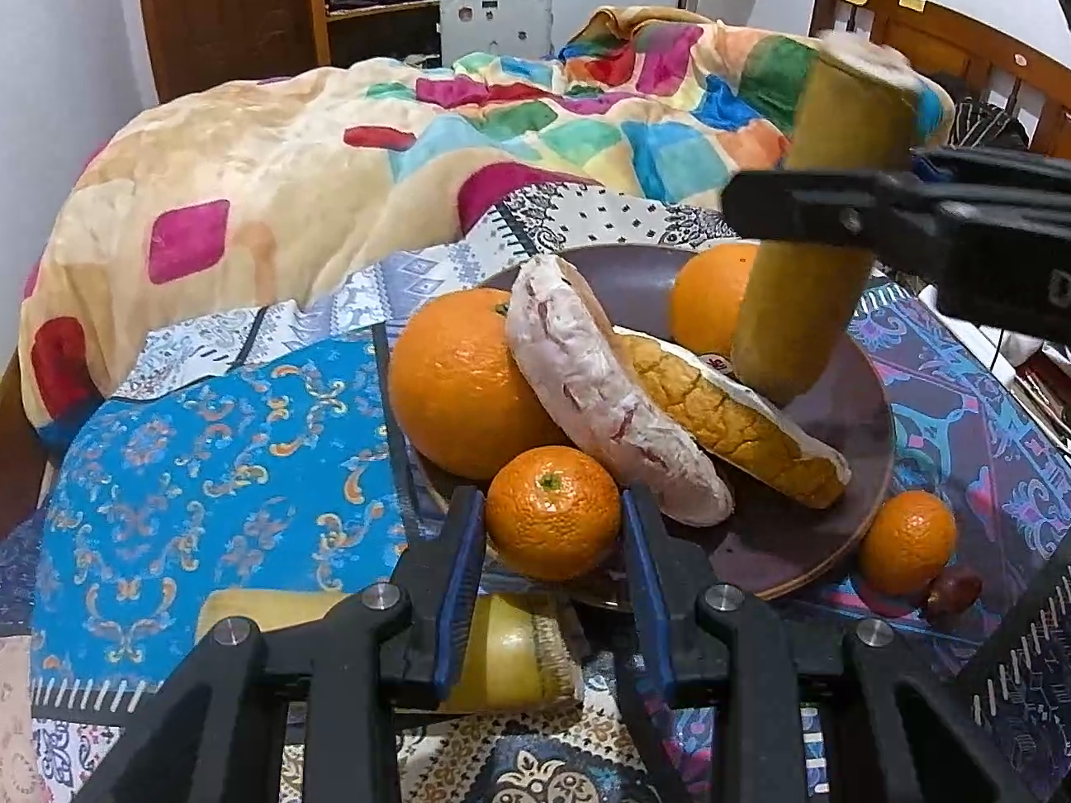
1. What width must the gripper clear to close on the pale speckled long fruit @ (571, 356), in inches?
0.9
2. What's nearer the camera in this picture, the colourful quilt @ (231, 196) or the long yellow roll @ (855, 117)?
long yellow roll
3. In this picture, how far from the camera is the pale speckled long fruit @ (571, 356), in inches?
4.9
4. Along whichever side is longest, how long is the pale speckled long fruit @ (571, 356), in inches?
3.4
